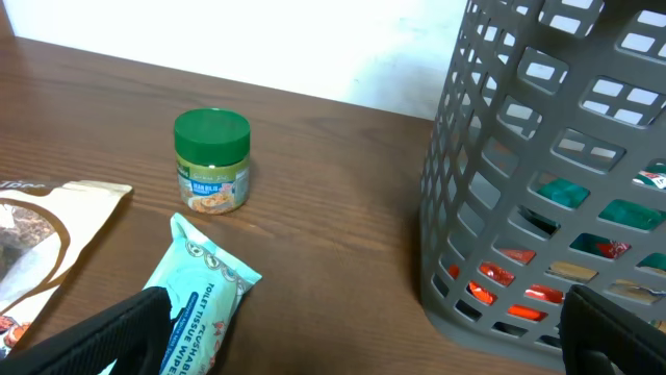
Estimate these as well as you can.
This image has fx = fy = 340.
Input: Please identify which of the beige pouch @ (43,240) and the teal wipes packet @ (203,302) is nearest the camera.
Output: The teal wipes packet.
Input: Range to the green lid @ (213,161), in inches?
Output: 11.5 inches.
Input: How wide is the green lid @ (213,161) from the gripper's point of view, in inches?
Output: 2.4 inches.
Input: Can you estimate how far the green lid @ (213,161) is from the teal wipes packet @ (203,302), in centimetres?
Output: 12.6 centimetres.
